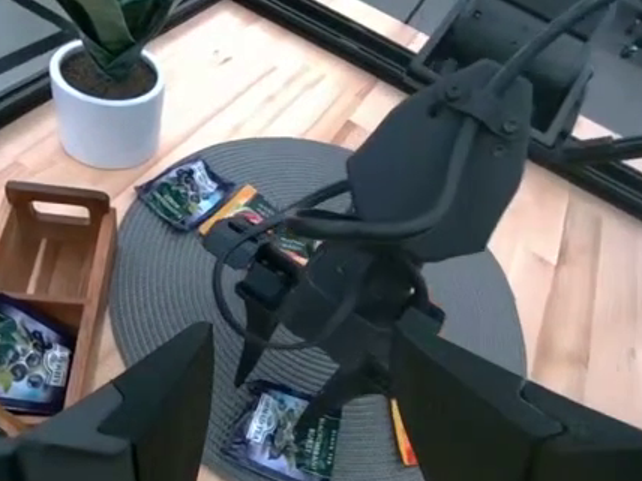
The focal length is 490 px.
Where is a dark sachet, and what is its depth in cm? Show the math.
Location: (281, 454)
Endpoints: (239, 419), (335, 453)
Size in pixels = sqrt((335 - 239)**2 + (453 - 419)**2) = 102 px
True size ~ 7.1 cm
Distance from the camera = focal length * true size / size in pixels = 490 * 7.1 / 102 = 34.1 cm
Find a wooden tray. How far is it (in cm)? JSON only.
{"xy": [51, 244], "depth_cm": 36.9}
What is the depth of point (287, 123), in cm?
54.6
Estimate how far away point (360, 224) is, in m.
0.204
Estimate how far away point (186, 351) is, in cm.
8.7
